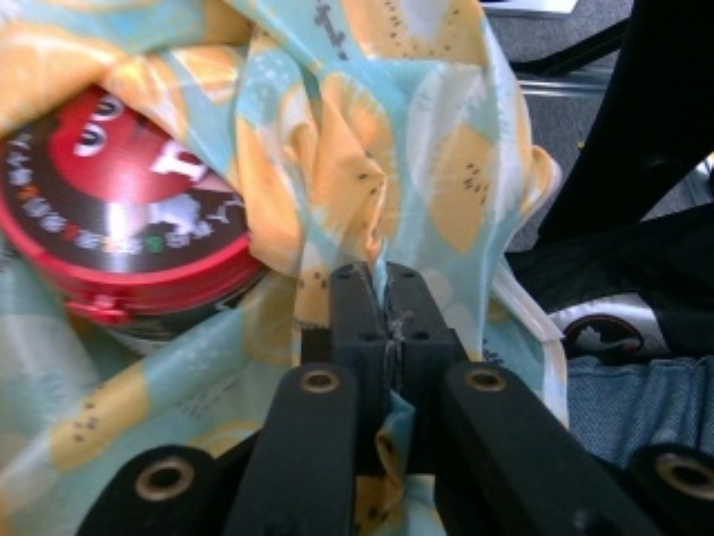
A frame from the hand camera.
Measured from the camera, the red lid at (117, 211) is nine centimetres away.
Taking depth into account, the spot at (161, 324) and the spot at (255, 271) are two centimetres apart.
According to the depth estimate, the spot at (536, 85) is one hundred five centimetres from the camera.
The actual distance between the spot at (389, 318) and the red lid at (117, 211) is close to six centimetres.
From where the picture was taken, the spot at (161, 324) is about nine centimetres away.
